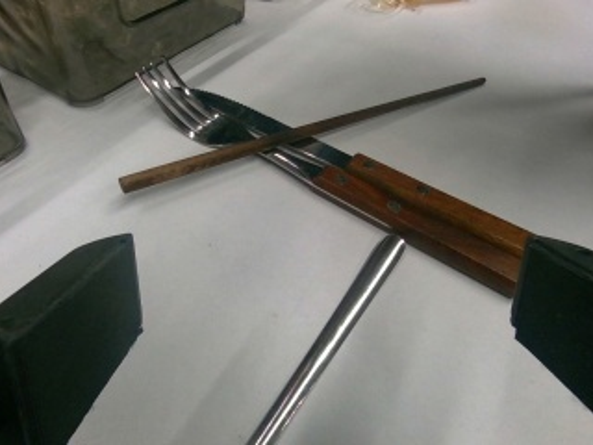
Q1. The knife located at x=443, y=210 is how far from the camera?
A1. 17.5cm.

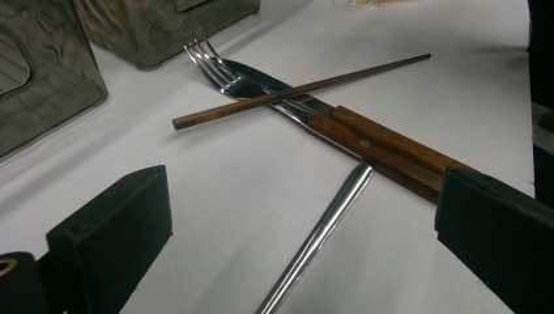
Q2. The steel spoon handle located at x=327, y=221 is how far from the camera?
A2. 14.7cm.

